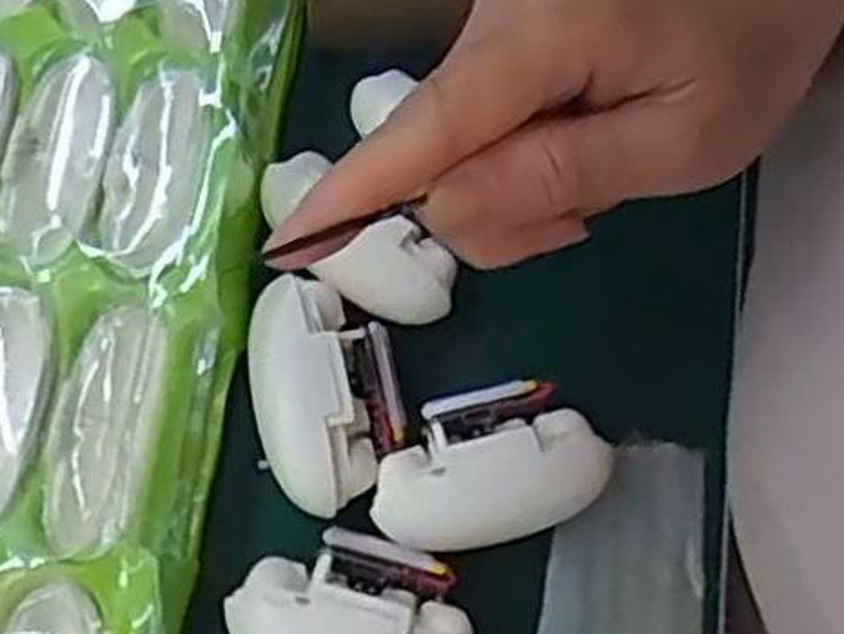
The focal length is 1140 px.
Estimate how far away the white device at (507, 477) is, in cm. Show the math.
Edge pixels: (370, 508), (614, 451)
Actual span ≈ 7.0 cm
Span in pixels = √((614 − 370)² + (508 − 451)²) = 251 px
Distance = focal length × actual span / span in pixels = 1140 × 7.0 / 251 = 31.8 cm
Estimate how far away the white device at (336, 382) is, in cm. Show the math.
Edge pixels: (284, 275), (336, 515)
Actual span ≈ 6.8 cm
Span in pixels = √((336 − 284)² + (515 − 275)²) = 246 px
Distance = focal length × actual span / span in pixels = 1140 × 6.8 / 246 = 31.5 cm
